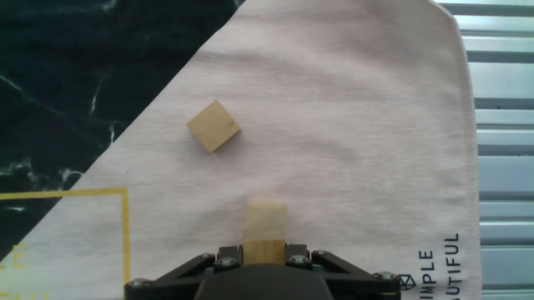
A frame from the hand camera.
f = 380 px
1. the block at (214, 127), width
2.9 cm
2. Camera-to-block at (214, 127) range?
28.2 cm
3. Using depth, how far is the cloth at (335, 75) from the block at (214, 127)?
11.1 cm
4. So how far away from us is the cloth in this picture?
31.3 cm
